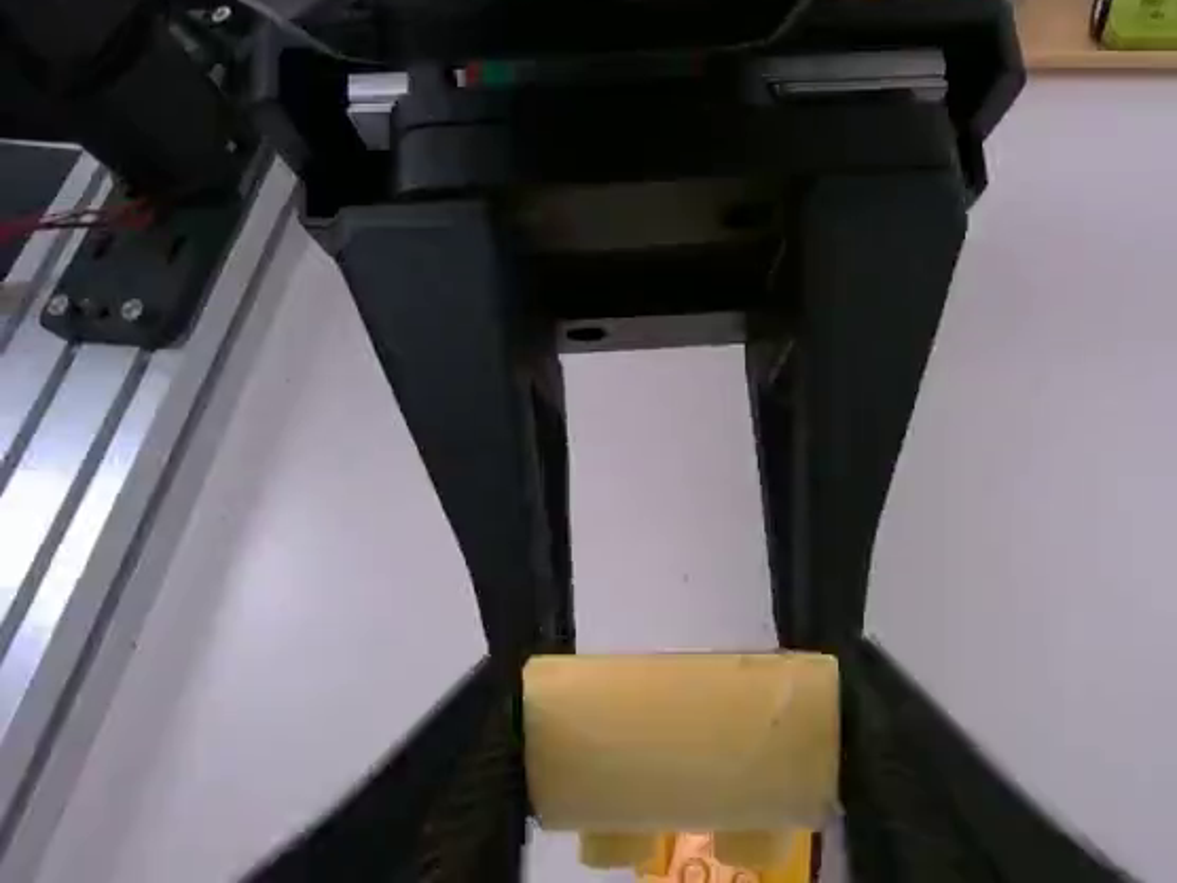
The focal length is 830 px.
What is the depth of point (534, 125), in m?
0.101
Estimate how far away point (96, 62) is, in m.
0.316
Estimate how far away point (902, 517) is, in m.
0.313
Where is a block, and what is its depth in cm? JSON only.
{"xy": [682, 742], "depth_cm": 8.2}
